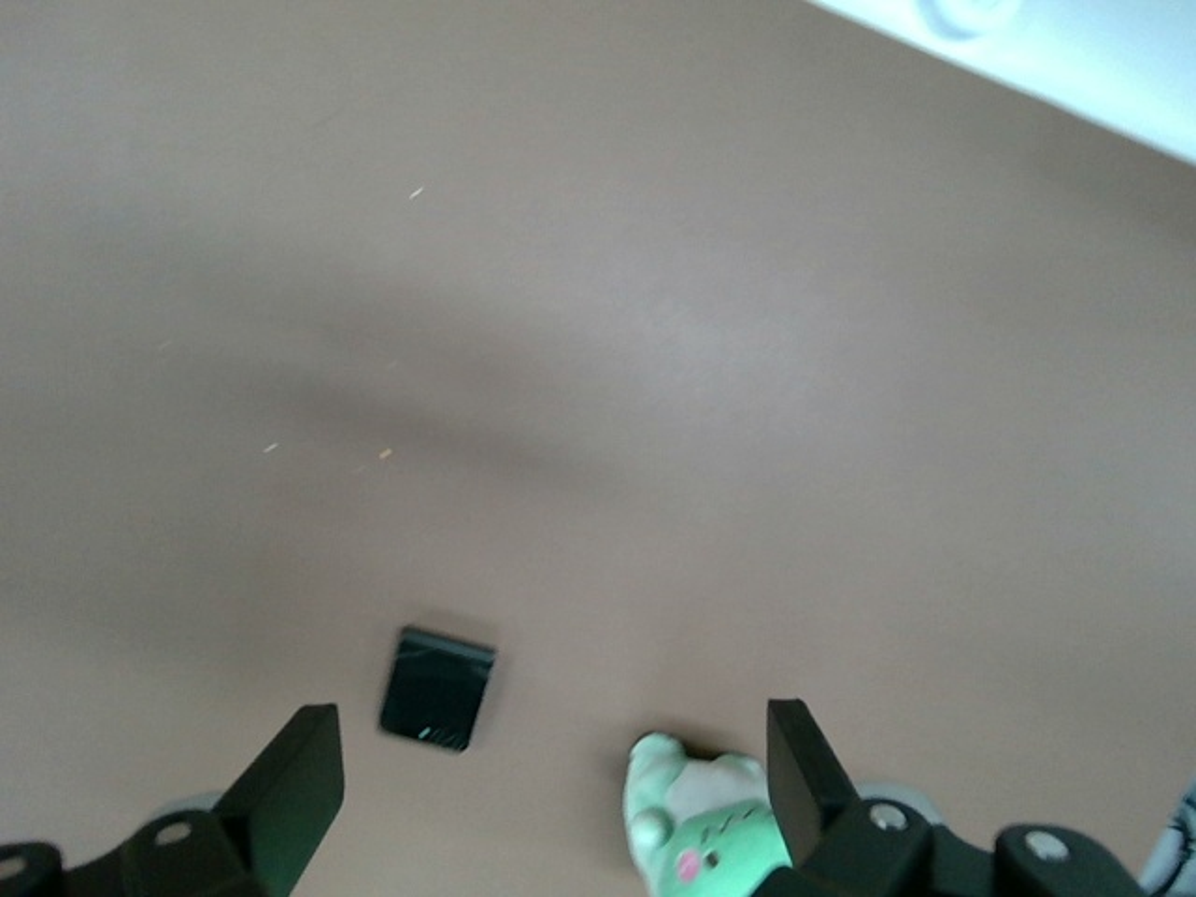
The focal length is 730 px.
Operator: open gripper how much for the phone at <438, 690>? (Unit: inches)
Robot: Somewhere near 2.8 in.
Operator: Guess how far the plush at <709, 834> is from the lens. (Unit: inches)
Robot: That's 16.9 in.
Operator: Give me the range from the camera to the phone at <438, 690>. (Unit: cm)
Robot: I'd say 54.4 cm.
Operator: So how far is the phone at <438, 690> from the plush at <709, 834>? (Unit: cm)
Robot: Close to 22.5 cm.
